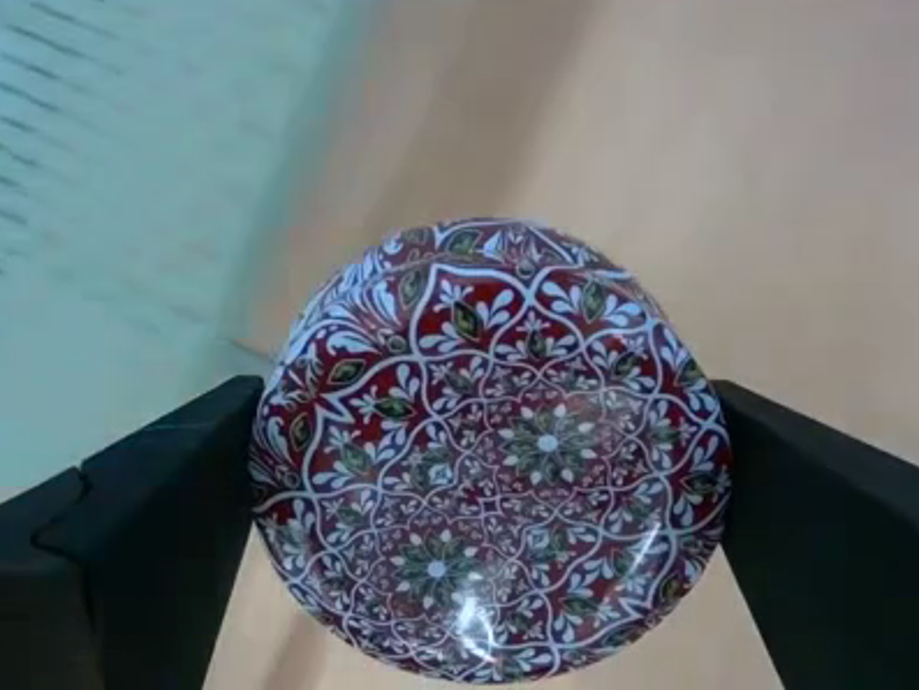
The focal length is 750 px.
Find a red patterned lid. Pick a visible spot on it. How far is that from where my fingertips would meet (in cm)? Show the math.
Where the fingertips would meet: at (476, 412), depth ≈ 11.0 cm
Red patterned lid: at (489, 448), depth ≈ 9.2 cm
Ahead = object depth - fingertip depth = 9.2 - 11.0 = -1.8 cm
Right of the fingertips ≈ 0.0 cm
Down from the fingertips ≈ 0.1 cm
Distance = √(ahead² + right² + down²) = √((-1.8)² + 0.0² + 0.1²) = 1.8 cm
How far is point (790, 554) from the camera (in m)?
0.083
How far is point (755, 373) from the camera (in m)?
0.266
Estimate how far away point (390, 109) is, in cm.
31.5
